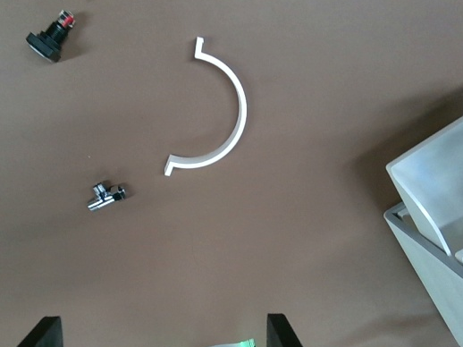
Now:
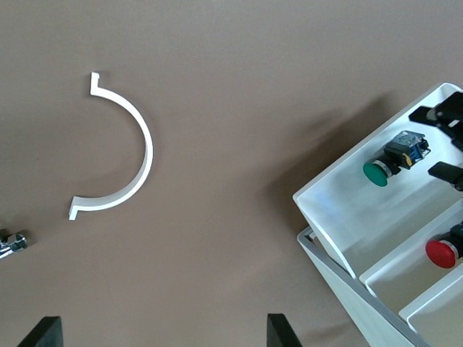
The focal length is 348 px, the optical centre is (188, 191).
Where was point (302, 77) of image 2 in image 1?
[405, 45]
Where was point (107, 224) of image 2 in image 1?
[197, 184]
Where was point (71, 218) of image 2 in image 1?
[167, 174]
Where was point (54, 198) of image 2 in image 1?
[152, 154]
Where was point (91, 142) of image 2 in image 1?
[190, 104]
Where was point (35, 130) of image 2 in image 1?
[142, 90]
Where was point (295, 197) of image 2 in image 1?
[388, 167]
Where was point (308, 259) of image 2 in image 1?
[394, 239]
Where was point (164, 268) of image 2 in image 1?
[245, 232]
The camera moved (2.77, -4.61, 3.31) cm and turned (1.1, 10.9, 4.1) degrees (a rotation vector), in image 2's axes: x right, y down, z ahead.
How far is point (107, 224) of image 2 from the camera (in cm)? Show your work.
Same point in image 1: (197, 184)
Lens distortion: small
Without the rotation = (197, 184) rotated by (-1.1, -10.9, -4.1) degrees = (130, 192)
Parallax in y = 192 − 224 = -32 px
Pixels from centre = 192 − 191 = 1 px
Depth = (focal length × move down − pixels from centre × move ahead) / parallax = (348 × (-4.61) − 1 × 3.31) / (-32) = (-1604.28 − 3.31) / (-32) = -1607.59 / (-32) = 50.2 cm
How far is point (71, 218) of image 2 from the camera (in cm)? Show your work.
Same point in image 1: (167, 174)
Lens distortion: small
Without the rotation = (167, 174) rotated by (-1.1, -10.9, -4.1) degrees = (98, 184)
Parallax in y = 184 − 218 = -34 px
Pixels from centre = 184 − 191 = -7 px
Depth = (focal length × move down − pixels from centre × move ahead) / parallax = (348 × (-4.61) − (-7) × 3.31) / (-34) = (-1604.28 − (-23.17)) / (-34) = -1581.11 / (-34) = 46.5 cm
